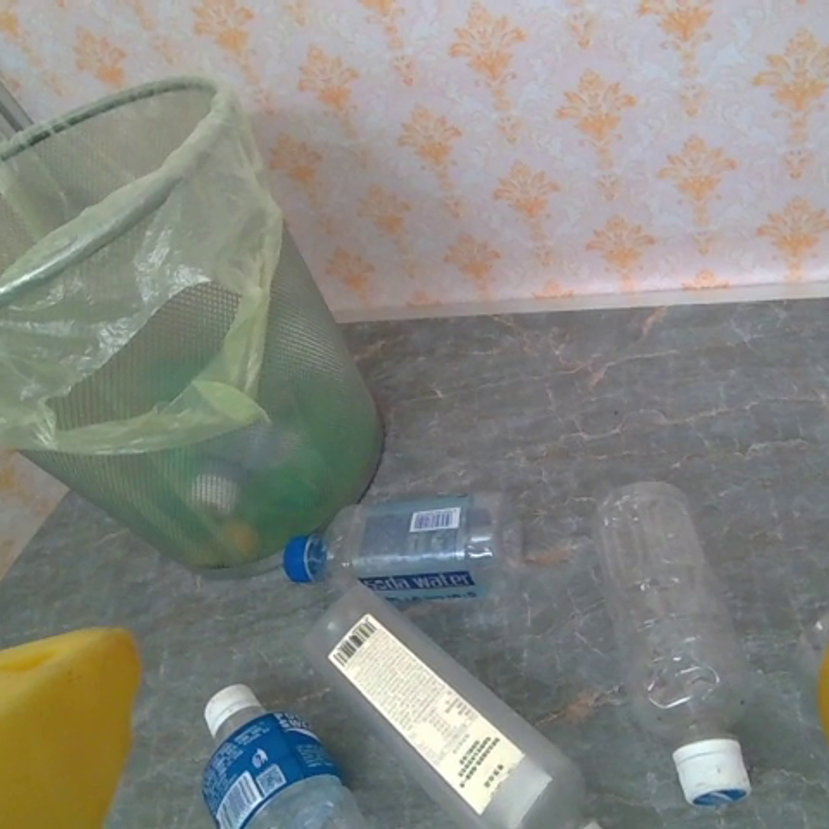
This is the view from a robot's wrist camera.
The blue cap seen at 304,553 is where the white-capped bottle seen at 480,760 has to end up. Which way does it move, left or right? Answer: left
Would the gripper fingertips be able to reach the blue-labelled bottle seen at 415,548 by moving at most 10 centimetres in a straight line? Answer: no
